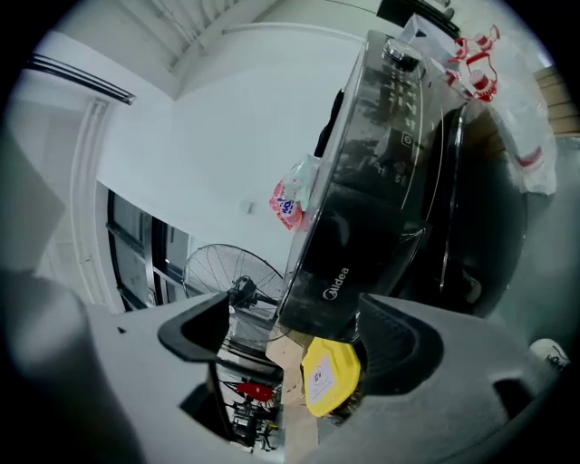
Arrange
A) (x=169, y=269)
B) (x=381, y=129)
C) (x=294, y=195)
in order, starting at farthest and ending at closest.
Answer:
1. (x=169, y=269)
2. (x=294, y=195)
3. (x=381, y=129)

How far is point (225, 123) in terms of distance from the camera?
2.834 feet

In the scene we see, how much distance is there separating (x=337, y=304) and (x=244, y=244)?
0.961 m

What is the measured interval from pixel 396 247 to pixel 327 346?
0.588 meters

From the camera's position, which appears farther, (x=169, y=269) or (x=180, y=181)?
(x=169, y=269)

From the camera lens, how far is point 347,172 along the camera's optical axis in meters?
0.140

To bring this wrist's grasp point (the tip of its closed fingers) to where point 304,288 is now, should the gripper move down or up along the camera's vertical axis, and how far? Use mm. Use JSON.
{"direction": "down", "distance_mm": 22}

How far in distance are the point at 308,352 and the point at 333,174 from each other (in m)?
0.896

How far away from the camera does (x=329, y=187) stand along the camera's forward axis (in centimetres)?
14.5

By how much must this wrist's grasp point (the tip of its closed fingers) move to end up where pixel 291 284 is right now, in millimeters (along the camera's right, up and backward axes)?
(7, -17, -61)

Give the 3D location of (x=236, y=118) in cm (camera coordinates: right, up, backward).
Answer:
(-42.4, 87.1, -85.3)

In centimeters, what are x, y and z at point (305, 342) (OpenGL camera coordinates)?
(12.3, -94.5, -94.7)

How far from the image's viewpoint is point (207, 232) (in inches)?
40.42

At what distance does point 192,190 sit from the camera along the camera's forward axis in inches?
38.33

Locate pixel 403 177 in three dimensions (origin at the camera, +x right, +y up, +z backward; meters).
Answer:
(0.135, 0.063, -0.130)

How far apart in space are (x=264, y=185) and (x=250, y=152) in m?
0.271

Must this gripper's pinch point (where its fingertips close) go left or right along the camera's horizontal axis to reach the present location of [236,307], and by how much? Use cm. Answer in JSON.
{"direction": "left", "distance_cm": 32.9}

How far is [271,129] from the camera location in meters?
0.863

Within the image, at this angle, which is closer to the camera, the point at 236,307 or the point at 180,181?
the point at 236,307

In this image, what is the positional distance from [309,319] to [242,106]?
1.352 meters

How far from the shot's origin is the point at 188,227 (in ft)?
3.378

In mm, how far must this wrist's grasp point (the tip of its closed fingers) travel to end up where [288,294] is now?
72

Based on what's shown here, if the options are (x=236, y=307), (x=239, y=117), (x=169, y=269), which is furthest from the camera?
(x=169, y=269)

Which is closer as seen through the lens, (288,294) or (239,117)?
(288,294)

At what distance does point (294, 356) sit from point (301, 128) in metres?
1.832

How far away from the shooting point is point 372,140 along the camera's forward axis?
130 millimetres

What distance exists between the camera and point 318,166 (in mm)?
419
